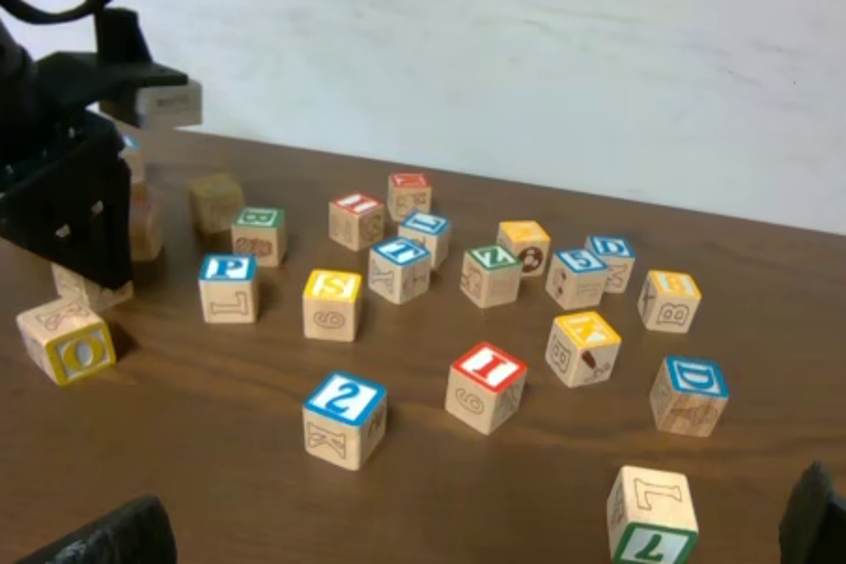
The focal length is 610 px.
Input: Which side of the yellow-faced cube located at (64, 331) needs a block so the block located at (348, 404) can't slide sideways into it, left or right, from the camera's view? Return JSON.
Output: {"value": "right"}
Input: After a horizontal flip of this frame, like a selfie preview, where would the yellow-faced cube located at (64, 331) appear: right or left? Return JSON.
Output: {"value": "right"}
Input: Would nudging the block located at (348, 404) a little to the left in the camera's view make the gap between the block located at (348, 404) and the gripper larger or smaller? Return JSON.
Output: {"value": "larger"}
